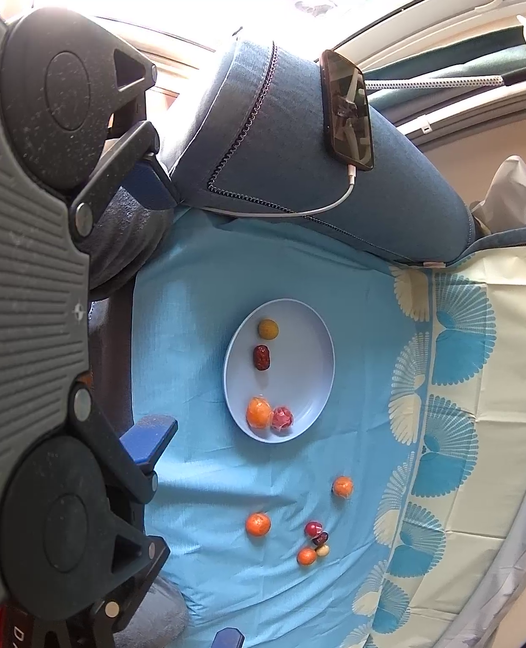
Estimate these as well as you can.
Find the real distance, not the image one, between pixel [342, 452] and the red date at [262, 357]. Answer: roughly 269 mm
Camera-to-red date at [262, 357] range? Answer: roughly 394 mm
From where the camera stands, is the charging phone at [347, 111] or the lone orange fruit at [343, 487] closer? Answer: the charging phone
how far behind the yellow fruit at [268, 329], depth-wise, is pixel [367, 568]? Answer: roughly 188 mm
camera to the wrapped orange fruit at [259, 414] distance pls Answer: roughly 382 mm
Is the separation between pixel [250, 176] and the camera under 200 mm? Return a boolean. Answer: false
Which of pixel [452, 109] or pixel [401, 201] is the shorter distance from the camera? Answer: pixel [401, 201]
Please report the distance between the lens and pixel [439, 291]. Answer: roughly 643 mm
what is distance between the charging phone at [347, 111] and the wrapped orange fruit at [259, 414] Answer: roughly 379 mm
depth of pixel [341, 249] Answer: roughly 519 mm
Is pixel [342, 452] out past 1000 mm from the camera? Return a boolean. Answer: false
